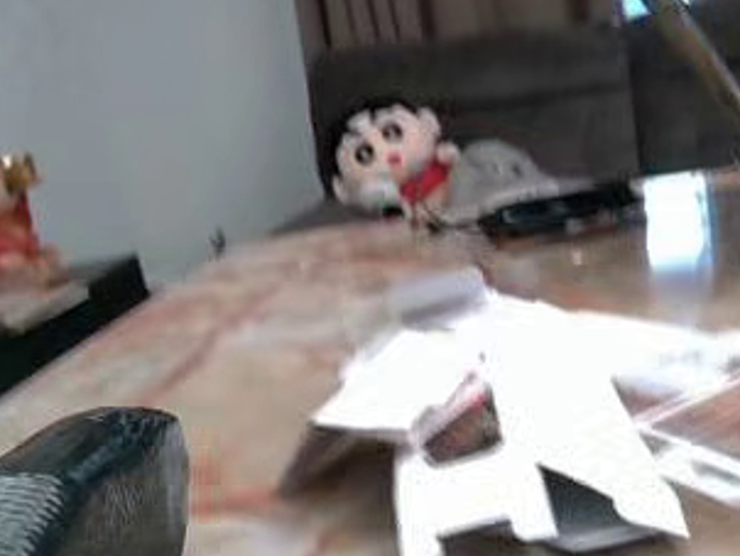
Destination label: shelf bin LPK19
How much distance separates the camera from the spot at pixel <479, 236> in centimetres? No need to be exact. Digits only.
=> 100
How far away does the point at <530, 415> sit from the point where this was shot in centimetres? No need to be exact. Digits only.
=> 45
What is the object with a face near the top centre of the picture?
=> It is a plush doll of a cartoon character with black hair.
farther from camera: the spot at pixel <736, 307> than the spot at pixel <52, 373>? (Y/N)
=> N
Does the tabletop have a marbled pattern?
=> Yes, the tabletop has a marbled pattern.
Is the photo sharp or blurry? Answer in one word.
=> Blurry.
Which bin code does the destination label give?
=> The destination label gives bin code LPK19.
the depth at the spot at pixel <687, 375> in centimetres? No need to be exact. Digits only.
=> 52
